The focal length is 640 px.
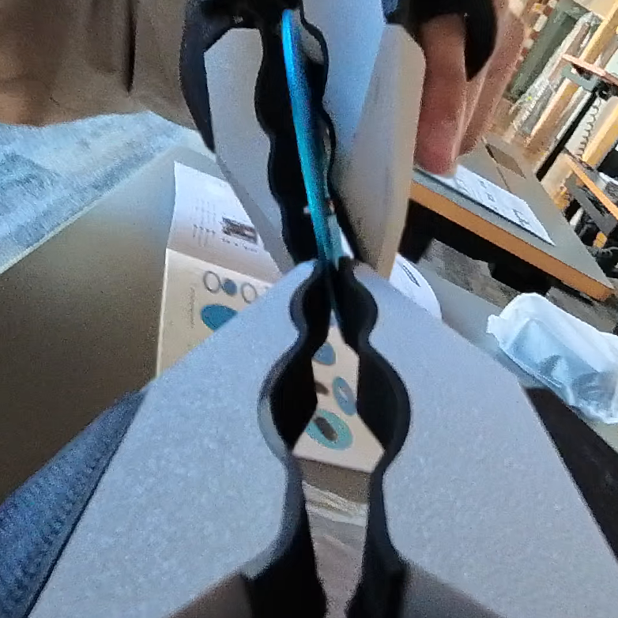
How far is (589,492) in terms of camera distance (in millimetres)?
76

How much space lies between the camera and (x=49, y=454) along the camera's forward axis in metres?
0.330

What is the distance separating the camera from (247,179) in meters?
0.180

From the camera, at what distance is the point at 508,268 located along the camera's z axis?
1.283m

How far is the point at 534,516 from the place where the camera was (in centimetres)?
7.3

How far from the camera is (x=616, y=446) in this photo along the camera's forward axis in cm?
63.3

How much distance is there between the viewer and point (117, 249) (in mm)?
518
